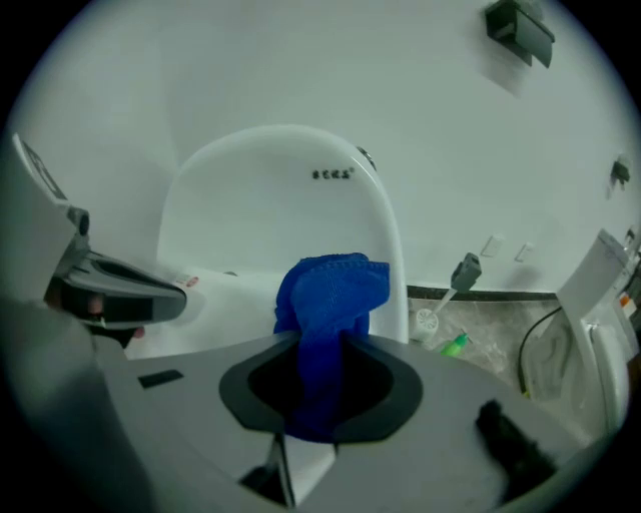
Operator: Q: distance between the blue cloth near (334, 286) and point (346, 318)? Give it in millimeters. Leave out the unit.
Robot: 21
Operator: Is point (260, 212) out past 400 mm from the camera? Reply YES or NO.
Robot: NO
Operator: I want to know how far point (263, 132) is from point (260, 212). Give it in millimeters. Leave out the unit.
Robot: 104
